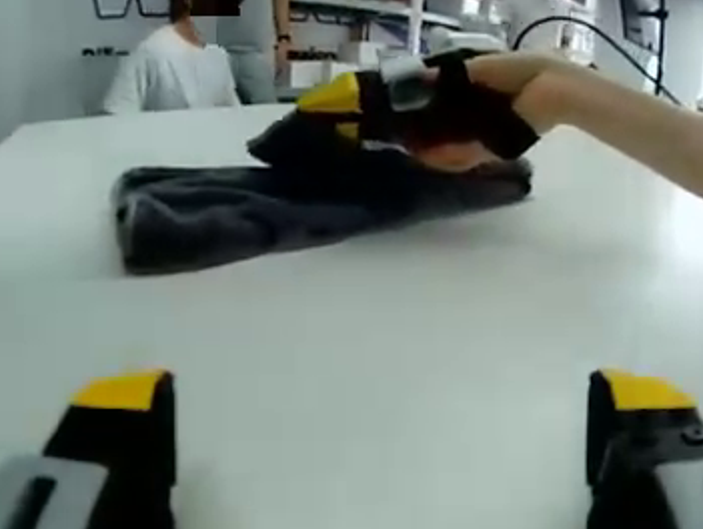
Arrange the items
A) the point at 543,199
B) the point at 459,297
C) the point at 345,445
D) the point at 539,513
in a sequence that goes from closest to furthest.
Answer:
1. the point at 539,513
2. the point at 345,445
3. the point at 459,297
4. the point at 543,199

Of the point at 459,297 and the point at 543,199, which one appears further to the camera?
the point at 543,199

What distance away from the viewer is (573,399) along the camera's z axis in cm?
17.2

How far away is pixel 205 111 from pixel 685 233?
1031 millimetres

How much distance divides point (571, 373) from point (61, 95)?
2597 mm

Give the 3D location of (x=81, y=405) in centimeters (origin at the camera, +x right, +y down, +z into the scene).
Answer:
(-6.9, 3.9, 8.7)

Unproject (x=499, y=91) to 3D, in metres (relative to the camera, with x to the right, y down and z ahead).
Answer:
(0.117, -0.136, 0.299)

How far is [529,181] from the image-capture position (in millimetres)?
442

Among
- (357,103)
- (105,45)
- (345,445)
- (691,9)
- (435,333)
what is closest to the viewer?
(345,445)

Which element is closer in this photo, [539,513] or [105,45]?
[539,513]

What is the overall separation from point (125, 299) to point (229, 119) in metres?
0.723

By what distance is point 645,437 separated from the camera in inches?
2.71

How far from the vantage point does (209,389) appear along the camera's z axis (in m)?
0.180

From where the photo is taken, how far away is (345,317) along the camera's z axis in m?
0.239

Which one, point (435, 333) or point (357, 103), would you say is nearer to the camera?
point (435, 333)

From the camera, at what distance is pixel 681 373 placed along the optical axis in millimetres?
174

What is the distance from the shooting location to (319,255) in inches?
12.05

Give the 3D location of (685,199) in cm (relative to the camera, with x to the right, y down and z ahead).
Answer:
(48.8, -7.4, 47.3)

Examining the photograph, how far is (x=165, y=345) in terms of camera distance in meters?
0.203

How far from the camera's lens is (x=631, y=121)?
0.838 ft

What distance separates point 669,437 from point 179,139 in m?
0.747

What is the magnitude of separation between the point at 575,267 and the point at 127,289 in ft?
1.048

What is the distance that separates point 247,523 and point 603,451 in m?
0.111
